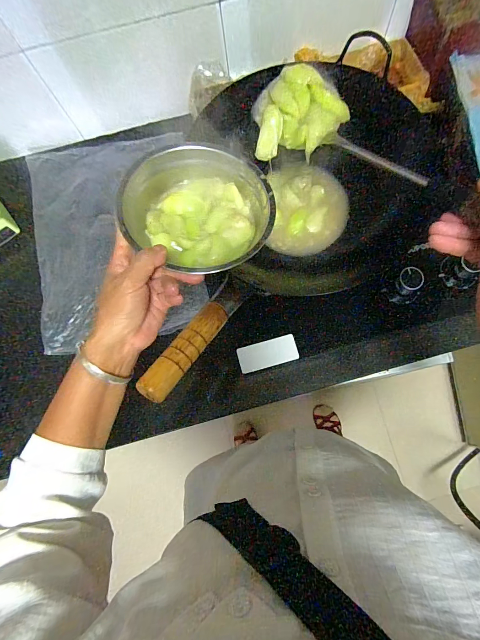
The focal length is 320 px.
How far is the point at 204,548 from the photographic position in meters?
0.221

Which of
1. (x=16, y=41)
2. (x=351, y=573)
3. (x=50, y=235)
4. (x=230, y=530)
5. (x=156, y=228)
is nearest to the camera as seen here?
(x=351, y=573)

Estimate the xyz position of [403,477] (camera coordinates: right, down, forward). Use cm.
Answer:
(66.9, 64.8, 118.8)

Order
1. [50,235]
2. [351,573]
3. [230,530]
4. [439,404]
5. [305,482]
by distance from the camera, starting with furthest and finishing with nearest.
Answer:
[439,404]
[50,235]
[305,482]
[230,530]
[351,573]

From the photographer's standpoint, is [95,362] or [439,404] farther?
[439,404]

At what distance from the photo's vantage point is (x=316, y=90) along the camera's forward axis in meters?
0.402

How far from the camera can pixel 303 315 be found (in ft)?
1.874

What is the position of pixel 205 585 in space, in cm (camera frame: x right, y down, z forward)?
(-2.2, 17.7, 19.6)

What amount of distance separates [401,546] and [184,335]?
26.8 centimetres

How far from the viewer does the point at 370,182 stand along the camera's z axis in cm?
51.9

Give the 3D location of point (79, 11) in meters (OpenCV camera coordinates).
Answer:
(-0.230, -0.445, 0.538)

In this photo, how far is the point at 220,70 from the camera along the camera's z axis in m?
0.607

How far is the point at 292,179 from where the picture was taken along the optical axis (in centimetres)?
53.8

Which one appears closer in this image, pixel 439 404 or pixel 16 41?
pixel 16 41

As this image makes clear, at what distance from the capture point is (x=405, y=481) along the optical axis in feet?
3.873

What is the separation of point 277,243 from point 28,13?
466 millimetres

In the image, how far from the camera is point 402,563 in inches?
7.80

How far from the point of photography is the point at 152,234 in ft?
1.294

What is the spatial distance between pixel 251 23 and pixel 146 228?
419 mm

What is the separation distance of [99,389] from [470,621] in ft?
1.085

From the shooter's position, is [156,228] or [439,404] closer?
[156,228]

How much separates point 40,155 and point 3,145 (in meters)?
0.072

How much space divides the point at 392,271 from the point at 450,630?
46.9 centimetres
